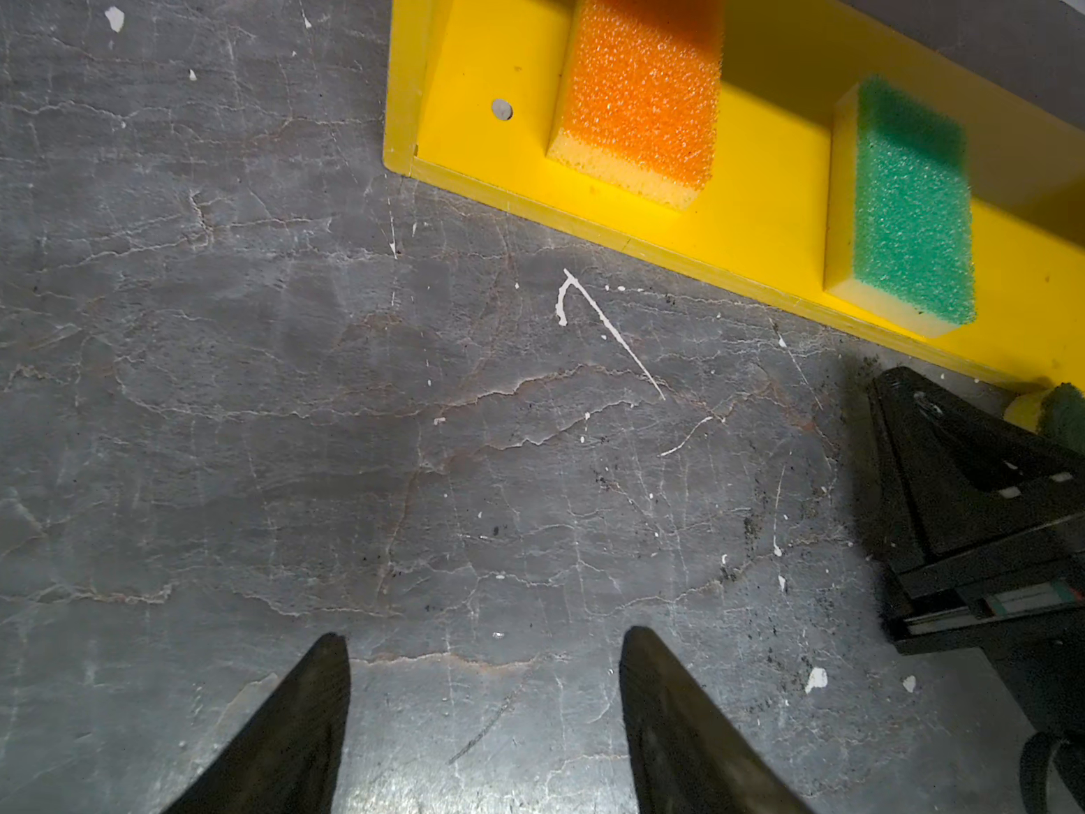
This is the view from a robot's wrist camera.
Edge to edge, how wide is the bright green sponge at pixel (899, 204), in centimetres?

7 centimetres.

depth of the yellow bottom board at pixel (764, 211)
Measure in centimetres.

23 centimetres.

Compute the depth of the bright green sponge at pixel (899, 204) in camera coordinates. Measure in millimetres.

228 millimetres.

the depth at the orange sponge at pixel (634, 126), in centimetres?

20 centimetres.

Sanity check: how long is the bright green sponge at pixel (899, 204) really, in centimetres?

12 centimetres.

